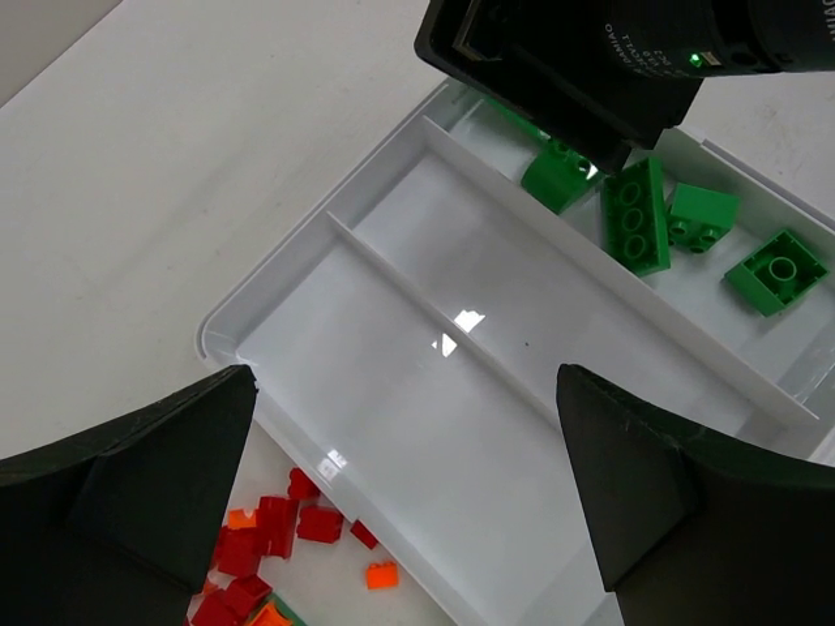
Which way should the gripper move sideways to get away from the green lego located at column 780, row 270, left or right?
left
hey, is the gripper to the right of the small green brick located at column 702, row 214 right now?
No
i'm wondering: would 3 inches forward leave the fingertips short of the small green brick located at column 702, row 214?
Yes
